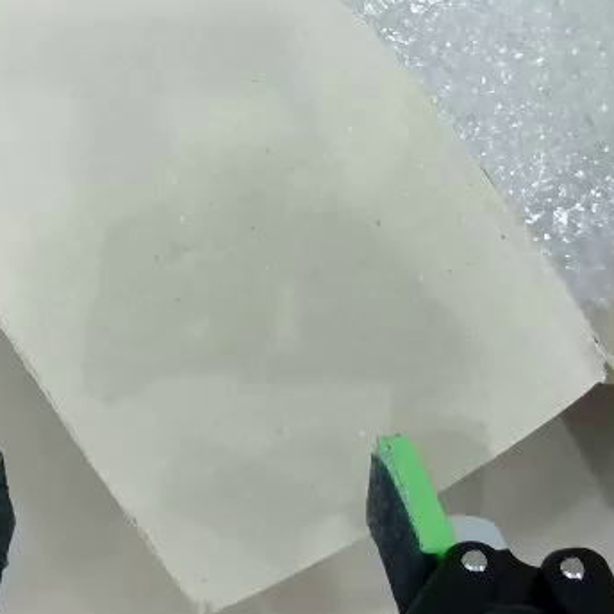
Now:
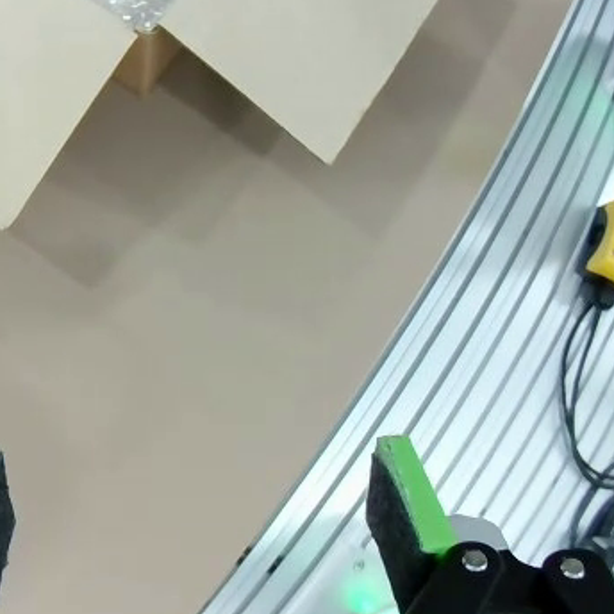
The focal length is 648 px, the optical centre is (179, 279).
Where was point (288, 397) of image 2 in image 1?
out of view
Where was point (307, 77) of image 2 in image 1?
out of view
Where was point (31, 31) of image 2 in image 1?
[404, 285]
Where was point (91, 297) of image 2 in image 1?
out of view
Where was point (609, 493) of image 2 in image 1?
out of view
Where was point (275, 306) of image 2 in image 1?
out of view
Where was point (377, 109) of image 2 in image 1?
out of view
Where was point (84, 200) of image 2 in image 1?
hidden
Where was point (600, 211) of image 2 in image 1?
out of view
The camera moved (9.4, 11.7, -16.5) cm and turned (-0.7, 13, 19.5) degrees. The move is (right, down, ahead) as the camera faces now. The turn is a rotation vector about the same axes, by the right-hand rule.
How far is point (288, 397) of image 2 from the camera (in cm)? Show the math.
Match in image 1: out of view, so can't triangulate
Estimated depth ≈ 40.3 cm
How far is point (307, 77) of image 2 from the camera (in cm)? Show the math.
Match in image 1: out of view, so can't triangulate
Estimated depth ≈ 32.7 cm
